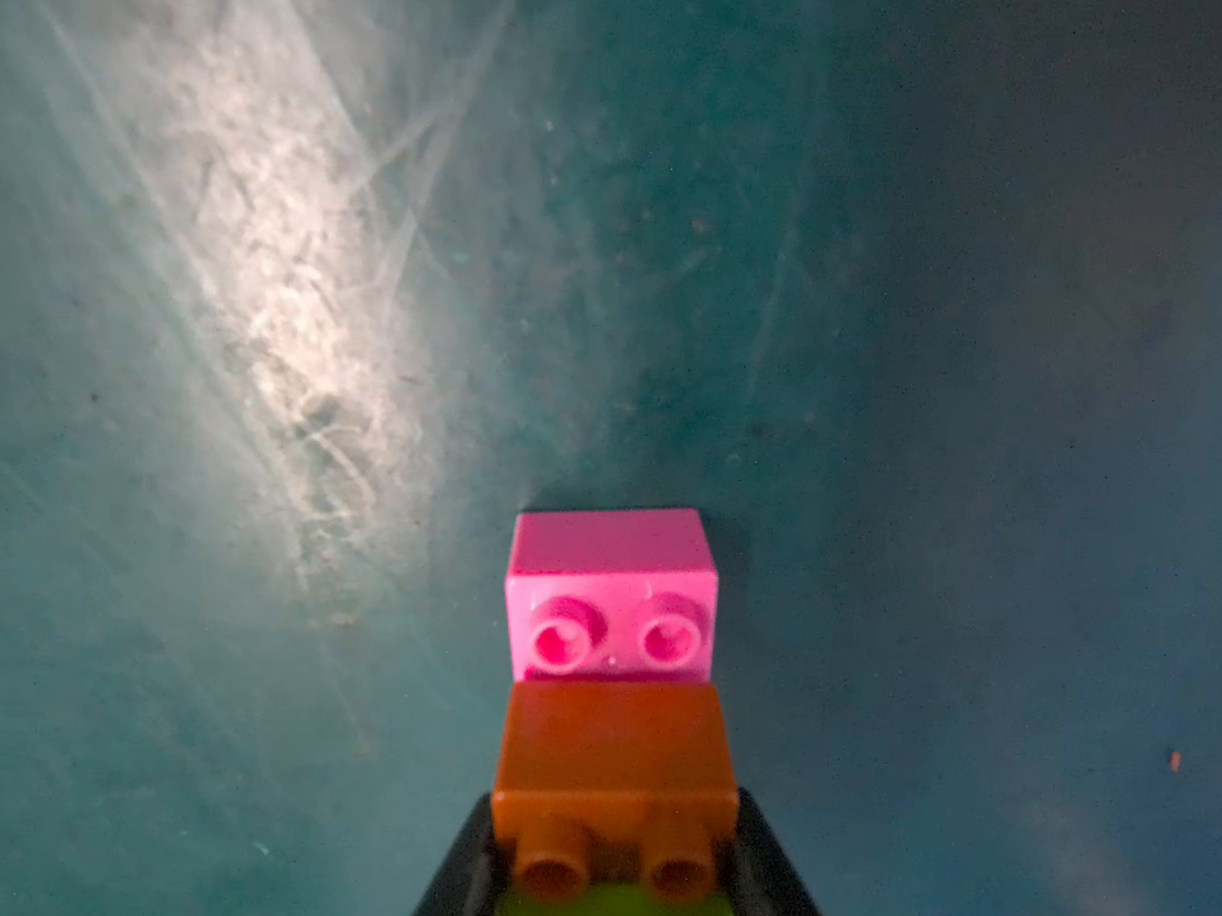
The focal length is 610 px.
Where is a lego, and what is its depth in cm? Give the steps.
Position in the image: (611, 576)
Opposite edges: (505, 595), (716, 595)
Size in pixels = 716 - 505 = 211 px
Physical size ~ 3.2 cm
Distance = focal length * physical size / size in pixels = 610 * 3.2 / 211 = 9.3 cm
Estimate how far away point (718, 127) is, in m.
0.082
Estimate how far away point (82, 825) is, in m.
0.134
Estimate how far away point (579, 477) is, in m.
0.103
